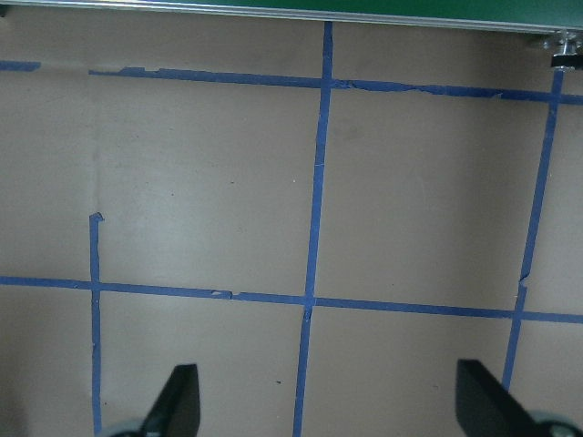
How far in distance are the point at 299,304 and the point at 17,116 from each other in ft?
1.215

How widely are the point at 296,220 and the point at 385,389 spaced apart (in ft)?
0.757

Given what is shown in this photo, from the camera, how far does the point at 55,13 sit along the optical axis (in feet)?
1.415

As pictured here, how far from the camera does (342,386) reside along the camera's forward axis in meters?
0.503

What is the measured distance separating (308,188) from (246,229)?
8.3cm

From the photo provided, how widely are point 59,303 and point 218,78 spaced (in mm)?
317

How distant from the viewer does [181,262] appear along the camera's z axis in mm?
479

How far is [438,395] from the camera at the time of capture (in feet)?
1.651

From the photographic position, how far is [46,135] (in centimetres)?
45.5

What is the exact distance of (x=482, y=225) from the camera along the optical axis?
46.5cm

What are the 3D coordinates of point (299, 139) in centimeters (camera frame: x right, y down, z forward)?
(0.4, -8.4, 45.1)

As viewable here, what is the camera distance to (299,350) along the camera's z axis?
1.626 ft

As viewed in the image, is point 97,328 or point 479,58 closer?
point 479,58

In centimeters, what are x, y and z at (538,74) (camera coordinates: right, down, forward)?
(25.2, -14.9, 43.4)

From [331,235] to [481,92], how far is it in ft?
0.714

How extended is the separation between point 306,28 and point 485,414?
40.0 centimetres

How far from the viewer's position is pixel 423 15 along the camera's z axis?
364 mm

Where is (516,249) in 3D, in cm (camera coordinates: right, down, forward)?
(24.7, 3.6, 46.9)

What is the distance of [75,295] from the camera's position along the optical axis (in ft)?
1.603
